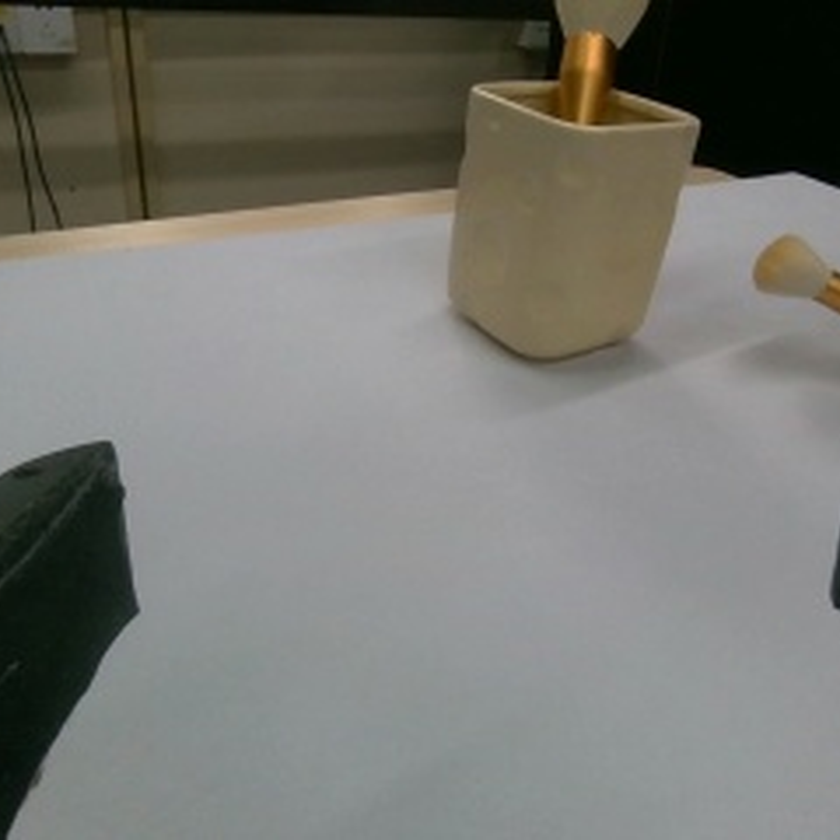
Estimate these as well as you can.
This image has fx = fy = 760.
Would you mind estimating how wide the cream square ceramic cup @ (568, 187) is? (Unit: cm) About 9.4 cm.
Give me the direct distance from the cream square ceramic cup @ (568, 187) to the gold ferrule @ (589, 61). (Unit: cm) It comes to 8.0 cm.
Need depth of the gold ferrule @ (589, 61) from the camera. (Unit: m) Estimated at 0.341 m.
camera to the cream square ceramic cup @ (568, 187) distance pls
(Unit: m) The depth is 0.304 m.
